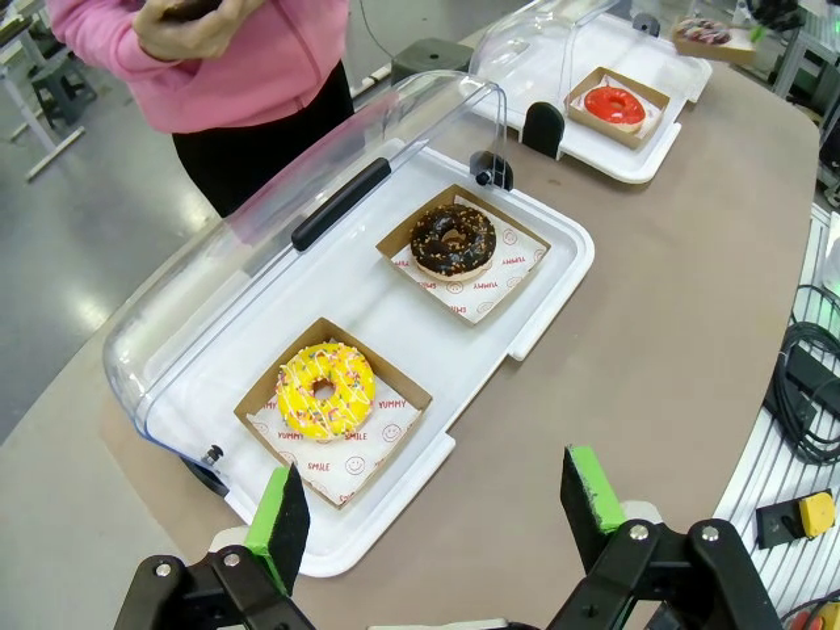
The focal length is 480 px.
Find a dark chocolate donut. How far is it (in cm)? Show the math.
Pixel: (453, 236)
Edge pixels: (415, 259), (490, 221)
Size in the image = √((490 − 415)² + (259 − 221)²) = 84 px
Real size ≈ 9.4 cm
Depth = focal length × real size ÷ size in the image = 480 × 9.4 ÷ 84 = 53.7 cm
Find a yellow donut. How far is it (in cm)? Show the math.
Pixel: (339, 366)
Edge pixels: (277, 391), (374, 391)
Size in the image = 374 − 277 = 97 px
Real size ≈ 9.1 cm
Depth = focal length × real size ÷ size in the image = 480 × 9.1 ÷ 97 = 45.0 cm
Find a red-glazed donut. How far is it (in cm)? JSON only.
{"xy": [613, 105], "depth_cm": 60.0}
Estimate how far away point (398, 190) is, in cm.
58.2
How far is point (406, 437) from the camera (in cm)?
42.4
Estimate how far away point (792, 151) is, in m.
0.610
